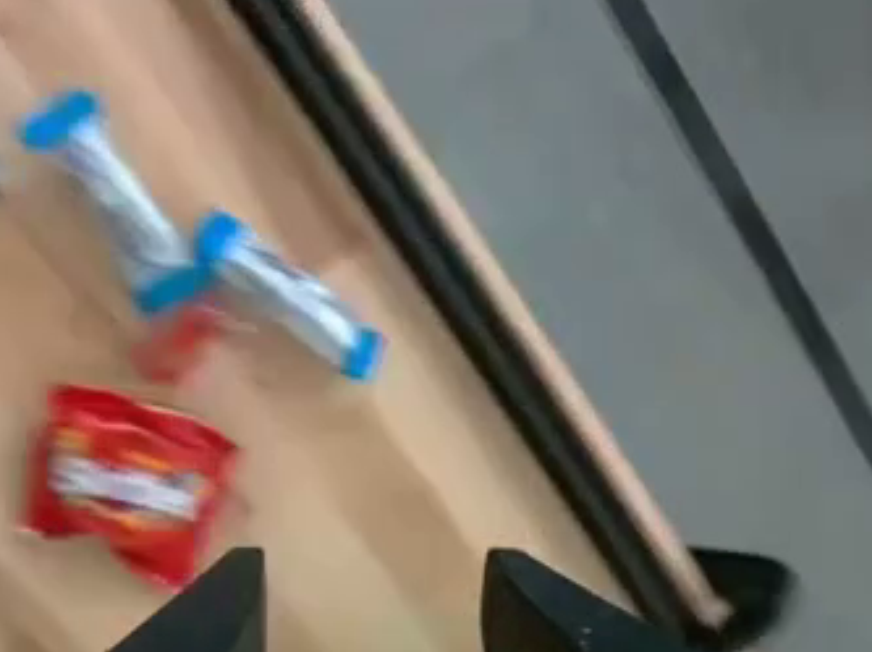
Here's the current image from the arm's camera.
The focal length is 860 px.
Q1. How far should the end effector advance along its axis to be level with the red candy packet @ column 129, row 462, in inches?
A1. The red candy packet @ column 129, row 462: 8.6 inches.

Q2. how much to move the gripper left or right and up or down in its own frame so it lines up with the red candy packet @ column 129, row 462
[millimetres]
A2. Move 84 millimetres to the left and 66 millimetres down.

